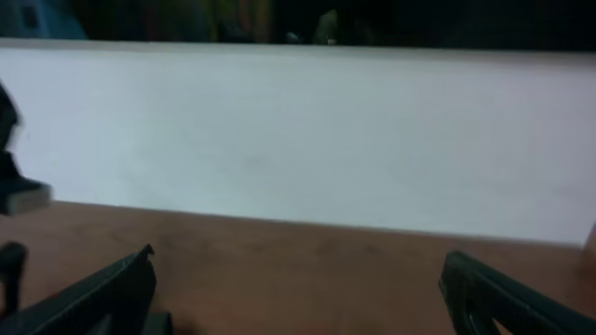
the surface at x=267, y=195 distance from lens:
671 mm
distance camera to the surface at x=31, y=33:
639 mm
direct distance the surface at x=266, y=305–the surface at x=521, y=26:
648 mm
the surface at x=266, y=305 depth:
471 mm
estimated depth of the surface at x=521, y=26:
531 mm
